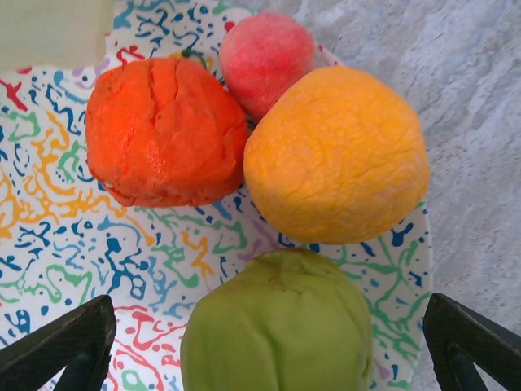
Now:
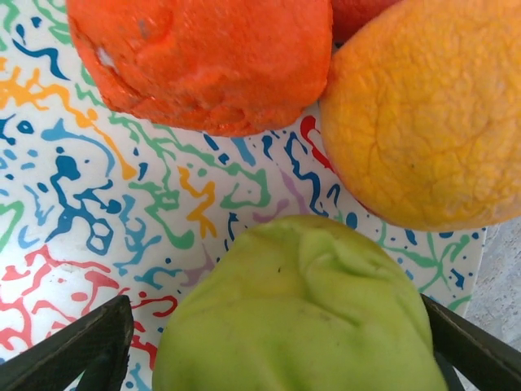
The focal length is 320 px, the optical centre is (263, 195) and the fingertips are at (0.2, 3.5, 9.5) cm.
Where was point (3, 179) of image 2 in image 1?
[79, 259]
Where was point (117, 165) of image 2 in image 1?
[142, 237]
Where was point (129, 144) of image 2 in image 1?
[148, 222]
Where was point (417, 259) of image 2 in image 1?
[378, 268]
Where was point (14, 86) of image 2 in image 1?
[80, 202]
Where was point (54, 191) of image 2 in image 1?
[108, 261]
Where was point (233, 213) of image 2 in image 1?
[222, 256]
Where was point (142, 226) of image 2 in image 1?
[163, 275]
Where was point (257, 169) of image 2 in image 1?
[234, 221]
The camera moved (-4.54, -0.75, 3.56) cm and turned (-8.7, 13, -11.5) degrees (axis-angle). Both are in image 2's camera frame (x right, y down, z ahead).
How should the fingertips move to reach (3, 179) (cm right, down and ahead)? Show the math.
Same point in image 1: (79, 259)
Lens distortion: small
Corrected for the turn = (79, 259) rotated by (8.7, -13, 11.5) degrees = (-37, 164)
Parallax in x = -37 - 3 = -40 px
Pixels from centre = -37 - 263 = -300 px
Depth = (focal length * move right - pixels from centre * move ahead) / parallax = (320 * (-4.54) - (-300) * 3.56) / (-40) = (-1452.8 - (-1068)) / (-40) = -384.8 / (-40) = 9.6 cm
Right of the camera = (x - centre x) * depth / focal length = (3 - 263) * 9.6 / 320 = -7.8 cm
Down from the camera = (y - centre y) * depth / focal length = (179 - 195) * 9.6 / 320 = -0.5 cm
From the fingertips = (right, down, depth) - fingertips = (-7.8, -0.5, 9.6) - (0.2, 3.5, 9.5) = (-8.0, -4.0, 0.1) cm
Between the fingers? no
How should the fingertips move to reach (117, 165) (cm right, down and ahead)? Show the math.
Same point in image 1: (142, 237)
Lens distortion: small
Corrected for the turn = (142, 237) rotated by (8.7, -13, 11.5) degrees = (48, 155)
Parallax in x = 48 - 117 = -69 px
Pixels from centre = 48 - 263 = -215 px
Depth = (focal length * move right - pixels from centre * move ahead) / parallax = (320 * (-4.54) - (-215) * 3.56) / (-69) = (-1452.8 - (-765.4)) / (-69) = -687.4 / (-69) = 10.0 cm
Right of the camera = (x - centre x) * depth / focal length = (117 - 263) * 10.0 / 320 = -4.6 cm
Down from the camera = (y - centre y) * depth / focal length = (165 - 195) * 10.0 / 320 = -0.9 cm
From the fingertips = (right, down, depth) - fingertips = (-4.6, -0.9, 10.0) - (0.2, 3.5, 9.5) = (-4.8, -4.4, 0.5) cm
Between the fingers? no
